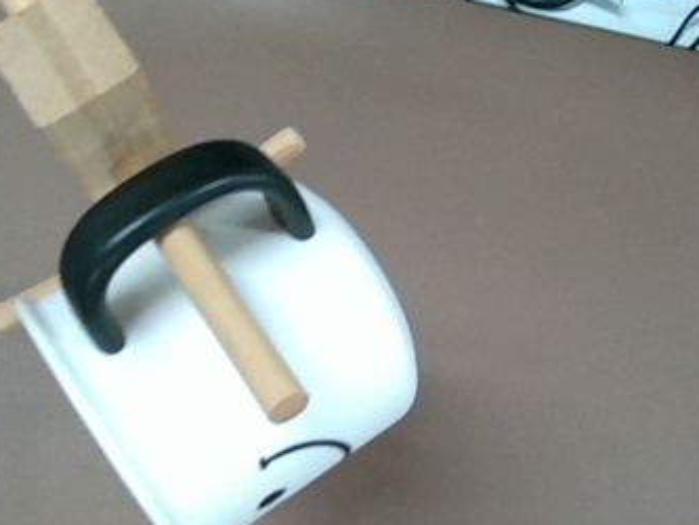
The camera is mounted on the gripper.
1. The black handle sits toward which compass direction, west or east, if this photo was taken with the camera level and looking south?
east
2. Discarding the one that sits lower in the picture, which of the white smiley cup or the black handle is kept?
the black handle
